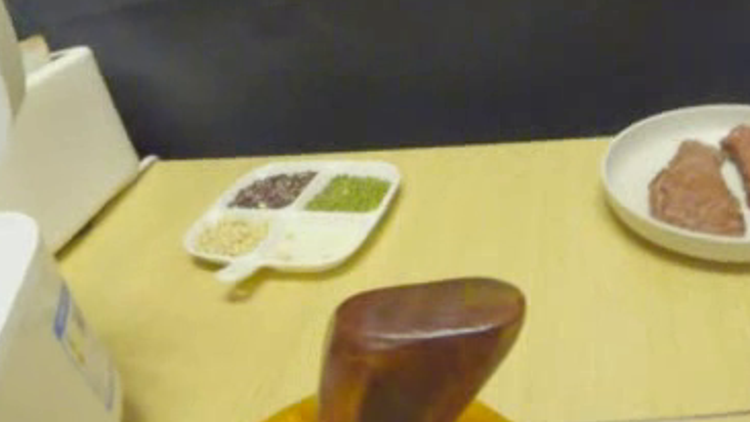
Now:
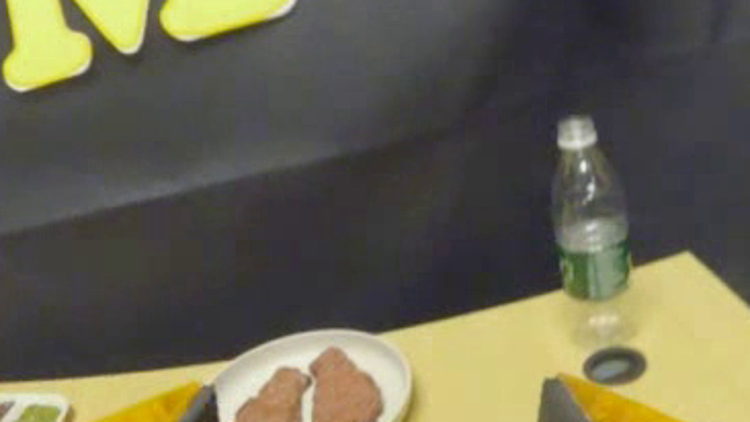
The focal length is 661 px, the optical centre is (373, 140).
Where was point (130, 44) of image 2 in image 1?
out of view
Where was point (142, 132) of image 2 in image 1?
out of view
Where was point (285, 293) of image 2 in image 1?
[652, 77]
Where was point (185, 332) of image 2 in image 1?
[530, 113]
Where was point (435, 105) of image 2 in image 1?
out of view
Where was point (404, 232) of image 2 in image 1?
out of view
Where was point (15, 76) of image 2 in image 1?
out of view
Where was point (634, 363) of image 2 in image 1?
out of view
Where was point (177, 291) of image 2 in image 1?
[536, 60]
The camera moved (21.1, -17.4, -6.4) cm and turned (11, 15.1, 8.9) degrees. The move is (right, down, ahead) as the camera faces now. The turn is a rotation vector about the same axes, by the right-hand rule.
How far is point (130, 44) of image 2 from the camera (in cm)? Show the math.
Same point in image 1: out of view, so can't triangulate
Depth ≈ 69.9 cm
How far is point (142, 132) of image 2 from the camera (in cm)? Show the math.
Same point in image 1: out of view, so can't triangulate
Depth ≈ 70.5 cm
